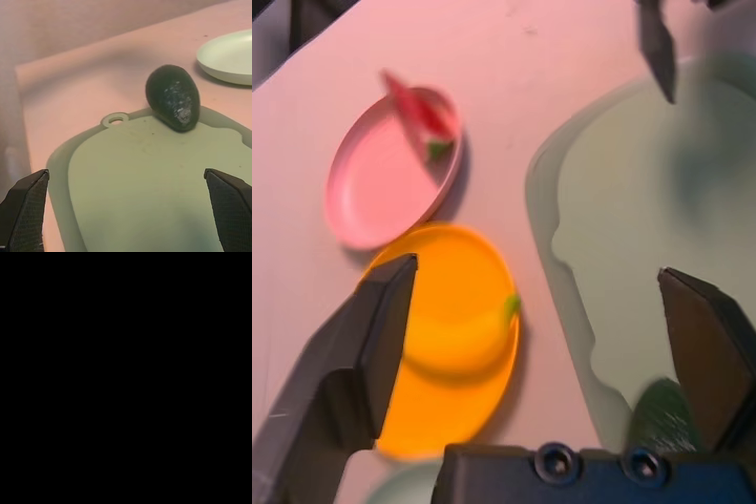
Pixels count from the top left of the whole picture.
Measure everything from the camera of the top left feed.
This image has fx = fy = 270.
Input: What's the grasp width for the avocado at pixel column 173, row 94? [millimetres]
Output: 57 millimetres.
